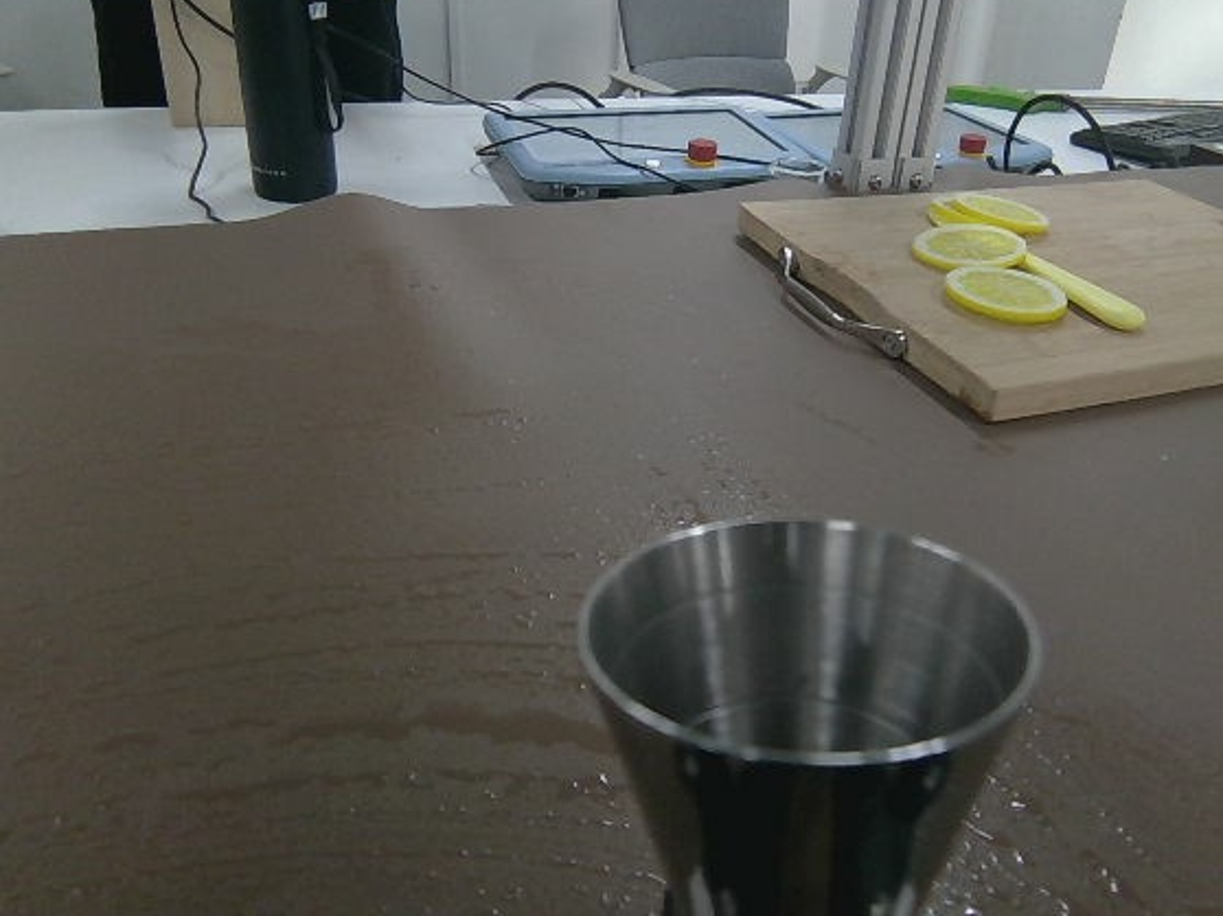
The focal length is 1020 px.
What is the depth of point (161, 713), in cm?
25.7
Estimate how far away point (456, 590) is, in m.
0.307
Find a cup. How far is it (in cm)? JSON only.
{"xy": [812, 684], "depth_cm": 18.4}
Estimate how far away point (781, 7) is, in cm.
230.8
